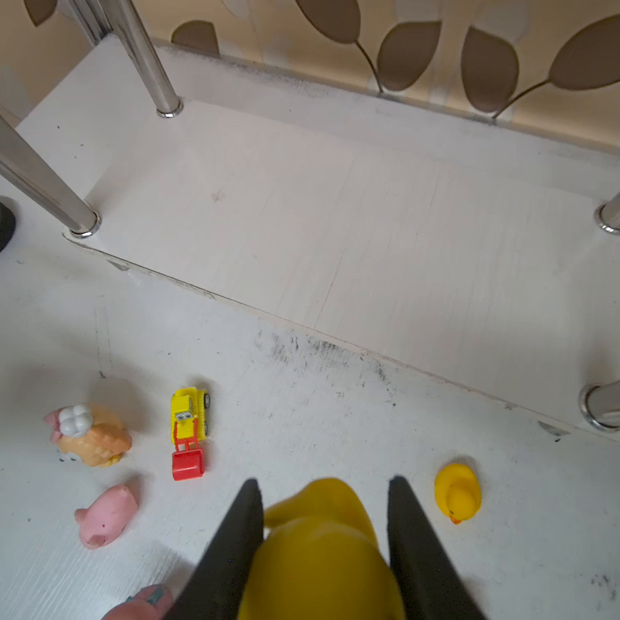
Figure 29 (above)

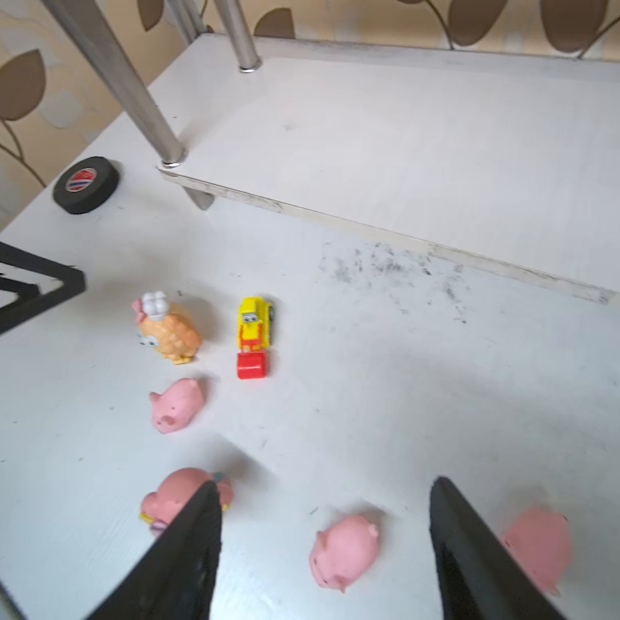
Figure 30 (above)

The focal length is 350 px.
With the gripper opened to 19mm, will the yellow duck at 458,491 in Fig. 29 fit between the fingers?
No

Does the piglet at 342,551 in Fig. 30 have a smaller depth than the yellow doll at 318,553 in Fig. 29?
No

